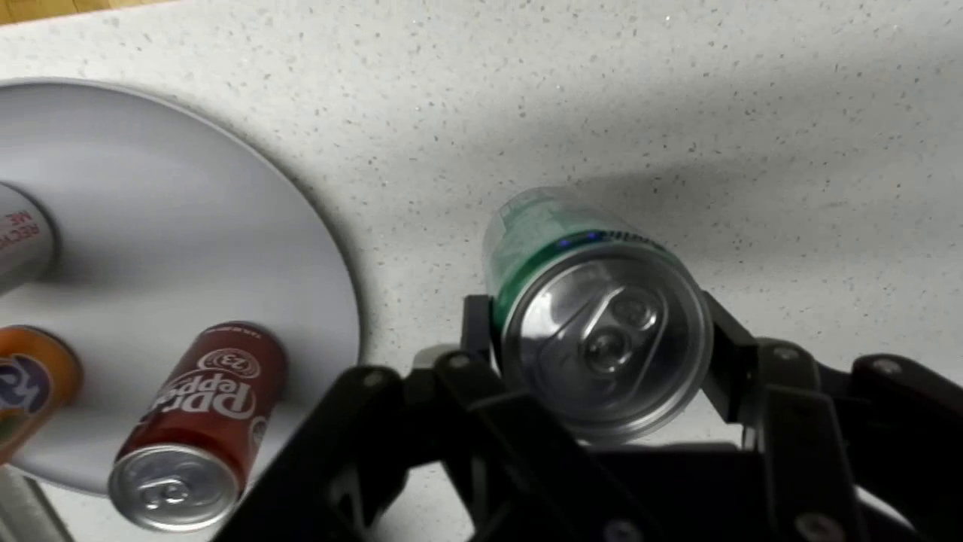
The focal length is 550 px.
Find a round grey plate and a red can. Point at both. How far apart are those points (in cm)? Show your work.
Round grey plate: pixel (198, 249), depth ≈ 31.0 cm
Red can: pixel (185, 458), depth ≈ 24.1 cm
Gap in the image plane ≈ 9.8 cm
Depth gap = 31.0 − 24.1 = 6.9 cm
Total distance = √(gap in the image plane² + depth gap²) = √(9.8² + 6.9²) = 12.0 cm
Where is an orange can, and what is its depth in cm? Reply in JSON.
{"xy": [41, 379], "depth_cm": 30.1}
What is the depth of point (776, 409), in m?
0.094
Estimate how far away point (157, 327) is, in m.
0.327
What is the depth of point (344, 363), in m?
0.335
